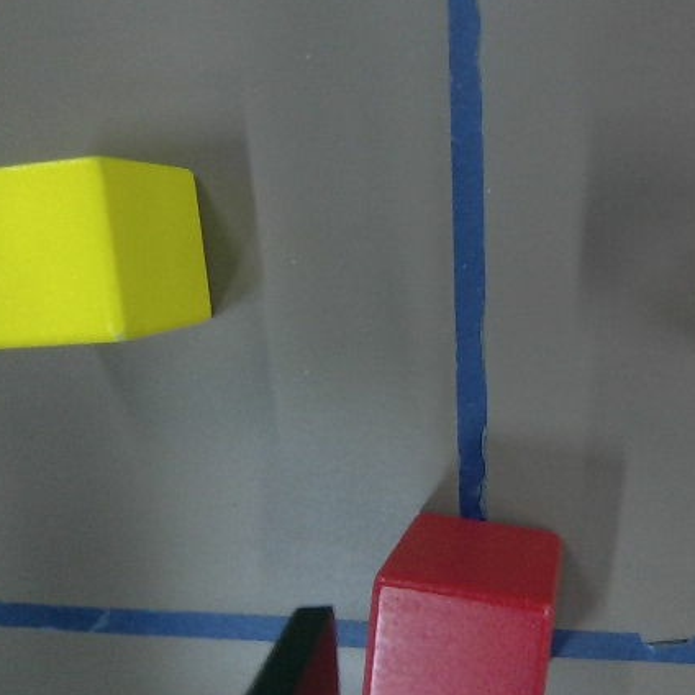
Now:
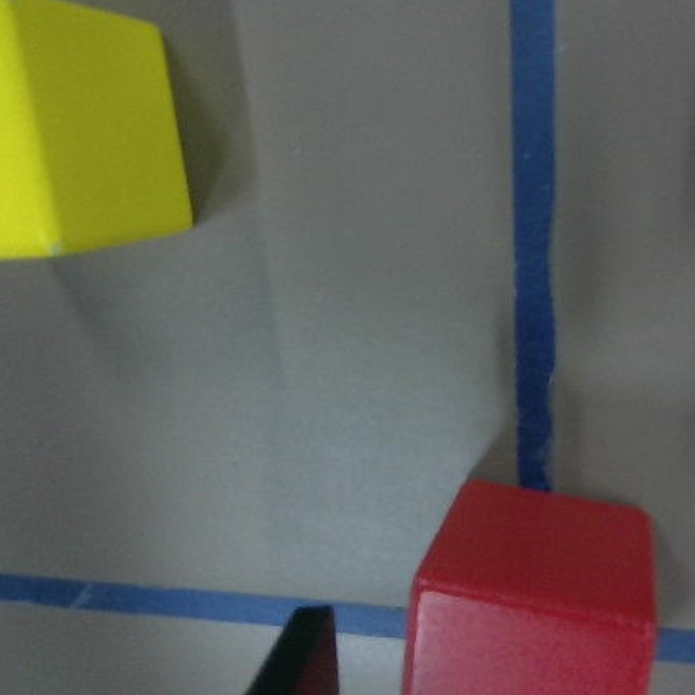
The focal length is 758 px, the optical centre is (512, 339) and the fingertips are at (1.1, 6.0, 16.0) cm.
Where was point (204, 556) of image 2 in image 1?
[206, 583]
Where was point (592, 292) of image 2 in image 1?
[514, 366]
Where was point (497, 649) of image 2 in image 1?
[438, 630]
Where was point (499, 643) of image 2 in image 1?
[439, 625]
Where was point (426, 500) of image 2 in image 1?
[388, 531]
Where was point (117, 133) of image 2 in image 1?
[163, 252]
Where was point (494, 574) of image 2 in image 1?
[436, 574]
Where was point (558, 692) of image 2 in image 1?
[483, 663]
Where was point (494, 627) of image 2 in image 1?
[435, 613]
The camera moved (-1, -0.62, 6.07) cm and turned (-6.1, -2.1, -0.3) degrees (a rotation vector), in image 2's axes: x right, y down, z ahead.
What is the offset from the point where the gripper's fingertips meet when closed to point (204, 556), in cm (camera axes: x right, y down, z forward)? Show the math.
Same point in image 1: (206, 583)
Lens distortion: small
With the camera's turn undone = (206, 583) rotated by (6.1, 2.1, 0.3) degrees = (245, 492)
Parallax in y = 492 - 556 = -64 px
Pixels from centre = 492 - 339 = 153 px
Depth = (focal length × move down - pixels from centre × move ahead) / parallax = (758 × (-0.62) - 153 × 6.07) / (-64) = (-469.96 - 928.71) / (-64) = -1398.67 / (-64) = 21.9 cm
Right of the camera = (x - centre x) × depth / focal length = (204 - 512) × 21.9 / 758 = -8.9 cm
Down from the camera = (y - centre y) × depth / focal length = (556 - 339) × 21.9 / 758 = 6.3 cm
From the fingertips = (right, down, depth) - fingertips = (-8.9, 6.3, 21.9) - (1.1, 6.0, 16.0) = (-10.0, 0.3, 5.9) cm
If I closed now, would that point be between the fingertips? no
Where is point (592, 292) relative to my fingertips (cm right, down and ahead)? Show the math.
Same point in image 1: (514, 366)
Lens distortion: small
With the camera's turn undone = (514, 366) rotated by (6.1, 2.1, 0.3) degrees = (542, 285)
Parallax in x = 542 - 592 = -50 px
Pixels from centre = 542 - 512 = 30 px
Depth = (focal length × move right - pixels from centre × move ahead) / parallax = (758 × (-1) - 30 × 6.07) / (-50) = (-758 - 182.1) / (-50) = -940.1 / (-50) = 18.8 cm
Right of the camera = (x - centre x) × depth / focal length = (592 - 512) × 18.8 / 758 = 2.0 cm
Down from the camera = (y - centre y) × depth / focal length = (292 - 339) × 18.8 / 758 = -1.2 cm
From the fingertips = (right, down, depth) - fingertips = (2.0, -1.2, 18.8) - (1.1, 6.0, 16.0) = (0.9, -7.2, 2.8) cm
If I closed now, would that point be between the fingertips? no
